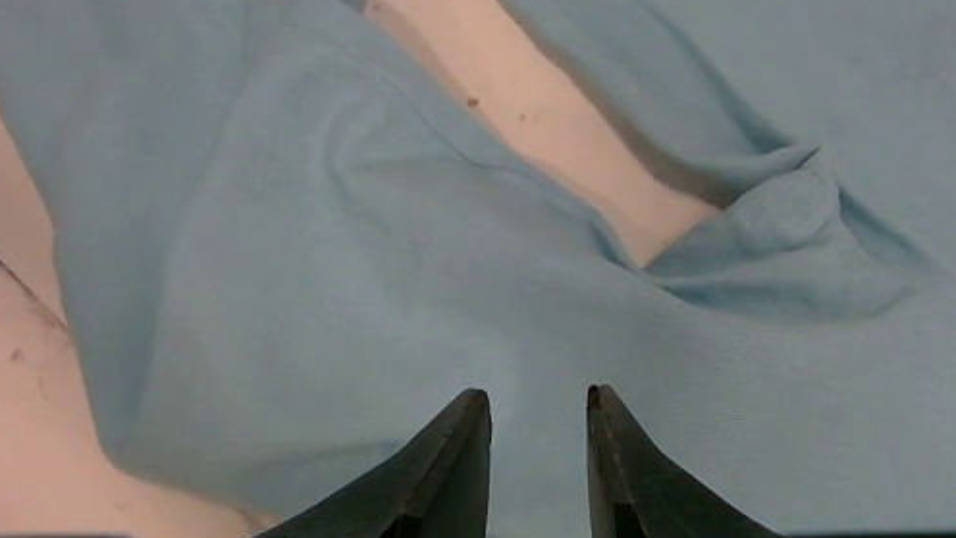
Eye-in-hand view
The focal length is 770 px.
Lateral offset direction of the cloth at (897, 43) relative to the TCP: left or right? right
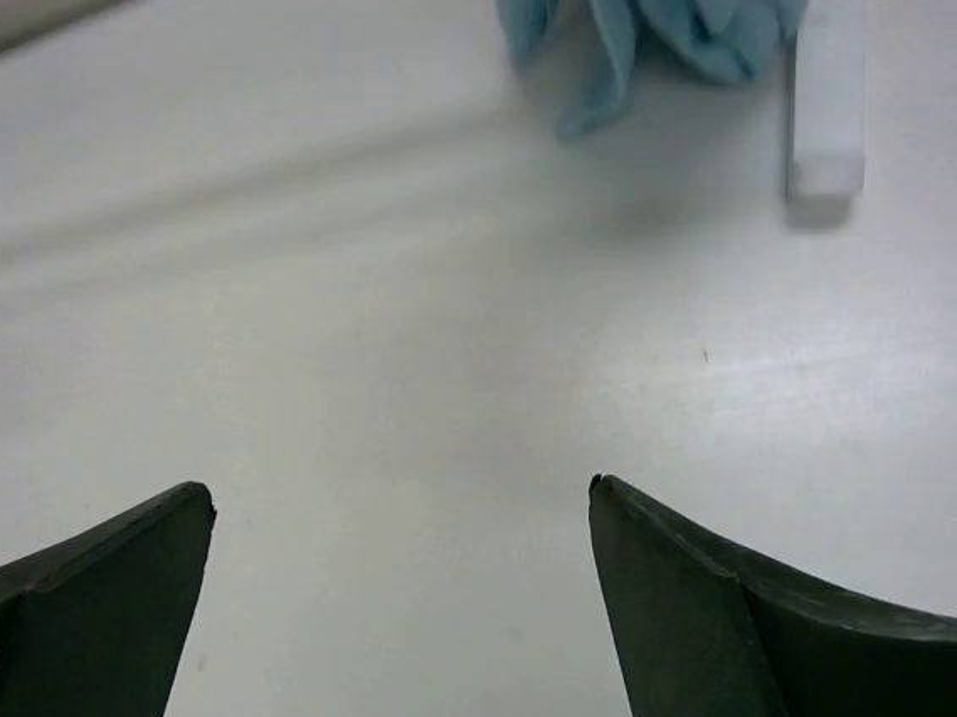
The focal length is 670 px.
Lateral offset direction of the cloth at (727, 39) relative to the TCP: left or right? right
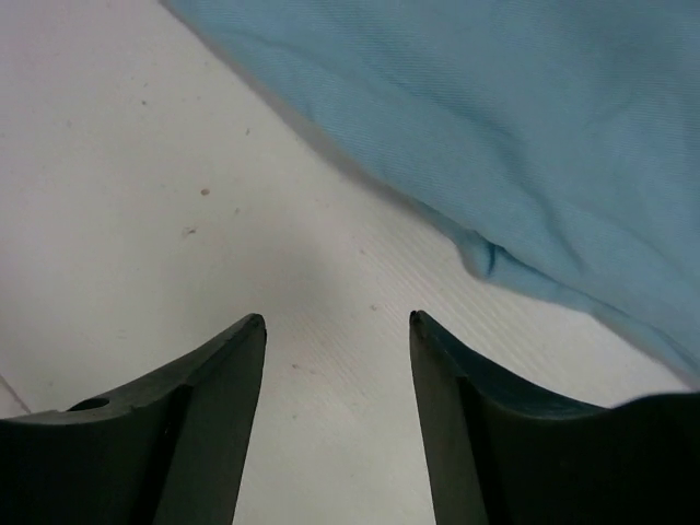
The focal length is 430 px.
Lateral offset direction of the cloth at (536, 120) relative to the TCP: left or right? right
